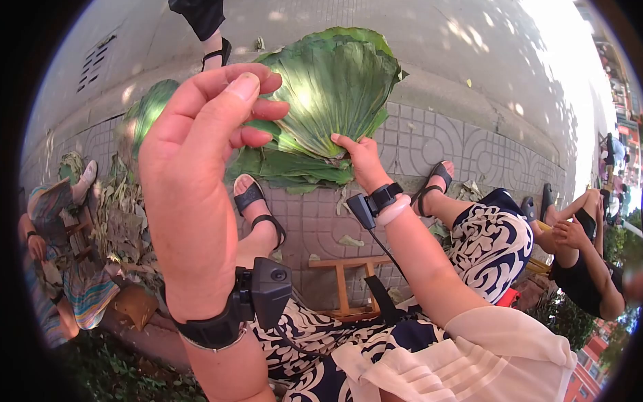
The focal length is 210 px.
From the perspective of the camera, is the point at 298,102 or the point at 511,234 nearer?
the point at 511,234

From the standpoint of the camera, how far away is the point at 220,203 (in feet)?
0.295

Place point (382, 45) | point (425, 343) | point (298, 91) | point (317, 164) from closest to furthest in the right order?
point (425, 343) < point (382, 45) < point (298, 91) < point (317, 164)

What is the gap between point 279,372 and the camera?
0.239m

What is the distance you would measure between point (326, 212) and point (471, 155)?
24.58 inches

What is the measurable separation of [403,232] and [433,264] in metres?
0.075

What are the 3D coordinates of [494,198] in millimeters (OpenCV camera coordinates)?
(339, -8, 310)

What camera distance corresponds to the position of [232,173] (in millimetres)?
599

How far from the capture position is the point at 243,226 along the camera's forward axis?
2.127ft

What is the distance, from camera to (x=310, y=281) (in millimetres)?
725

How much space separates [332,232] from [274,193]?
0.225m

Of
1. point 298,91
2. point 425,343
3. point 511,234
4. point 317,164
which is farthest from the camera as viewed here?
point 317,164

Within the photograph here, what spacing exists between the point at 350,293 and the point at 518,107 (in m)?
1.369

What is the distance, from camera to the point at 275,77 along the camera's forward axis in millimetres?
122

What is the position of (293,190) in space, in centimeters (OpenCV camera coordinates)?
(-8.7, -3.2, 64.4)

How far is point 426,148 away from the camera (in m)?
0.656

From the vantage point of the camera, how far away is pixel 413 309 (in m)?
0.357

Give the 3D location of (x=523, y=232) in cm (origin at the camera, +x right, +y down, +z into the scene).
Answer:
(31.4, 4.6, 21.1)

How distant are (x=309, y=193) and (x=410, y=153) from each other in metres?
0.363

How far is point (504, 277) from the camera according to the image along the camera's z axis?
0.749ft

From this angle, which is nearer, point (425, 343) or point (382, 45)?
point (425, 343)

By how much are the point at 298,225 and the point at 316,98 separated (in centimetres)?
40.8

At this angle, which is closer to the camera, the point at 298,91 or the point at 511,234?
the point at 511,234
